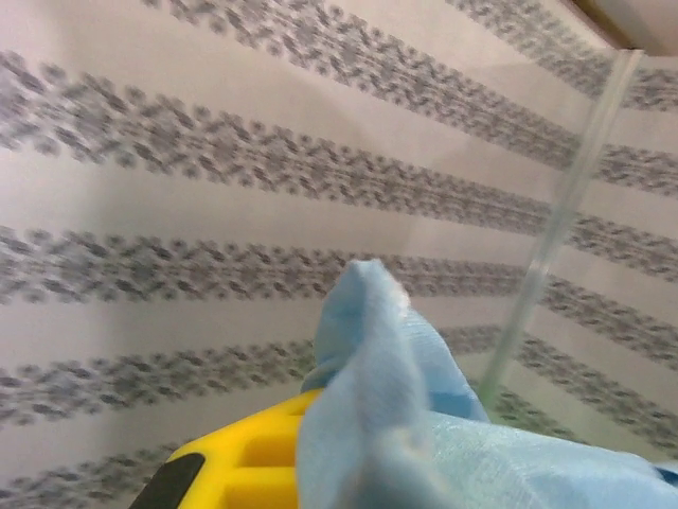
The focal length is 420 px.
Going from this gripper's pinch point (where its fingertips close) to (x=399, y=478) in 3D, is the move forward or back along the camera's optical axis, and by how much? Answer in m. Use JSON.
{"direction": "back", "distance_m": 0.035}

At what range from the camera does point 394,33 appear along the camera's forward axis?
48.0 centimetres

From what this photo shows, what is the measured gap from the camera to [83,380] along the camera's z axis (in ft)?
1.394

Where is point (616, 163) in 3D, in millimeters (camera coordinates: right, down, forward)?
(525, -174, 761)

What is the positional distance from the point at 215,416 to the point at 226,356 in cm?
9.1

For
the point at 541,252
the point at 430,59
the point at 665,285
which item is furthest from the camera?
the point at 541,252

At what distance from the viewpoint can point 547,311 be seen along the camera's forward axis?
0.856m

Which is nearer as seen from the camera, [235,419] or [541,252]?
[235,419]

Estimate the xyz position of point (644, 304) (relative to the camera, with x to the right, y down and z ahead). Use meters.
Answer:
(0.549, 0.082, 0.723)

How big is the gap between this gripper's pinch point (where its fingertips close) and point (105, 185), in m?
0.358

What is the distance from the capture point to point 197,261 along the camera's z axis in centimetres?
44.9

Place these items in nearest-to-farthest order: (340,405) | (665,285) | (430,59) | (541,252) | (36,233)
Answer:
(340,405), (36,233), (430,59), (665,285), (541,252)

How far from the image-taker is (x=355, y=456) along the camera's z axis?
0.064m

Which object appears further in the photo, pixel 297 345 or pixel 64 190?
pixel 297 345

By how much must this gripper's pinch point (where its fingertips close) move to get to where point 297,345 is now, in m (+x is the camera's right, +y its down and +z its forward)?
(-0.049, 0.087, 0.489)

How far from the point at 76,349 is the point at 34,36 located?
277 mm

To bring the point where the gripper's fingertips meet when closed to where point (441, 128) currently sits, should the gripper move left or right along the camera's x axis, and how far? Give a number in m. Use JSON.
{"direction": "right", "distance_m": 0.152}

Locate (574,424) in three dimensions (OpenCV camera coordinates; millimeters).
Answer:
(475, 326, 808)

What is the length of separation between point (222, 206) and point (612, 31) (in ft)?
2.400

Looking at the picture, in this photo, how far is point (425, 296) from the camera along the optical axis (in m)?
0.709

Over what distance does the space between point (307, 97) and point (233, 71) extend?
0.283 feet

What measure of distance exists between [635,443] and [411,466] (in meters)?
0.900

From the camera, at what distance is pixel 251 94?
1.361ft

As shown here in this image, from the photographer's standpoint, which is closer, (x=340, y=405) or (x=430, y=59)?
(x=340, y=405)

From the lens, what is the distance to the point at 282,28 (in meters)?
0.406

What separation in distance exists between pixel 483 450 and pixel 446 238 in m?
0.641

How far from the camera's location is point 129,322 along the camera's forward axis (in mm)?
432
